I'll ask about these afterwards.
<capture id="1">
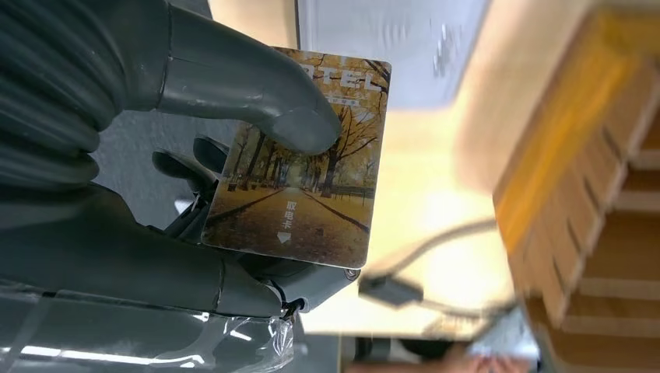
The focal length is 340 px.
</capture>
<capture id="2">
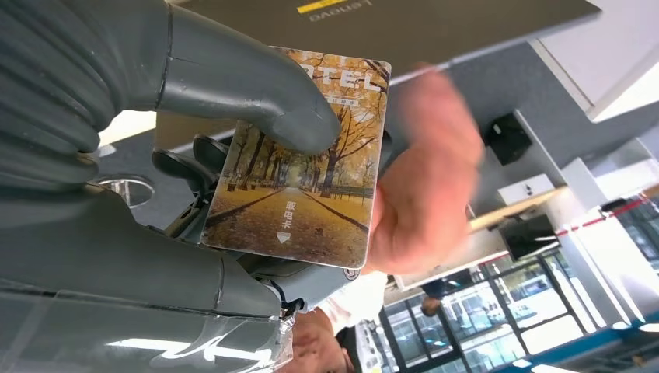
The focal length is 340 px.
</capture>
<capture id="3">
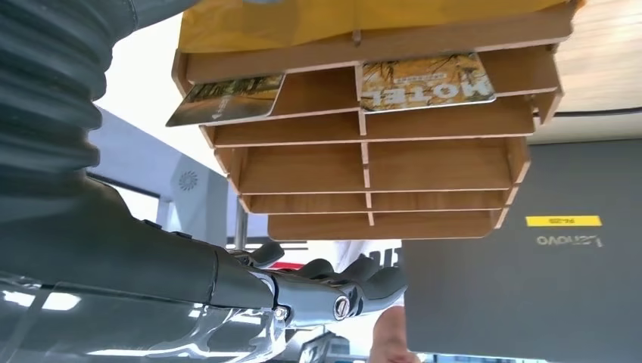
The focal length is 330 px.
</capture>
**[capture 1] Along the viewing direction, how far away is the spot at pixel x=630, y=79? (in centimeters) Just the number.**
15.7

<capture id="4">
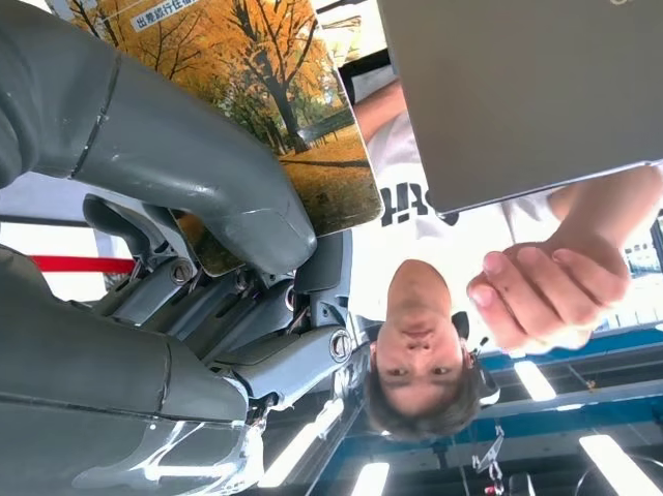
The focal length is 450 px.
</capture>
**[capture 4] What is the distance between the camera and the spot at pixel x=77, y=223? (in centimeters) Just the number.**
203.8

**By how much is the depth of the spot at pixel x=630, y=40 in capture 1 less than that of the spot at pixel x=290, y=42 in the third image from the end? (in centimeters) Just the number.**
13.5

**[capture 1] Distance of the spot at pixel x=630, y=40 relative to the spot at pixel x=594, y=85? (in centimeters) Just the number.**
2.4

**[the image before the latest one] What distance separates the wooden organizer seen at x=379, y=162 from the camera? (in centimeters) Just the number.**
22.4

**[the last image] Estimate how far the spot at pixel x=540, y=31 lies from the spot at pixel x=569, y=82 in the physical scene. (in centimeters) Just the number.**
4.7

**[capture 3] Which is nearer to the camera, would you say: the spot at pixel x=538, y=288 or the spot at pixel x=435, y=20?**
spot at pixel x=435, y=20

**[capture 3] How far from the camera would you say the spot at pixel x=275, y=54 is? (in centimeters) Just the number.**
16.3

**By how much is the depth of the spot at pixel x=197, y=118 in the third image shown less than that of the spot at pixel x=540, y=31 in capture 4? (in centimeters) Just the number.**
18.0

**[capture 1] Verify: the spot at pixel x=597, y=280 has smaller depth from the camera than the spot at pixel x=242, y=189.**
no

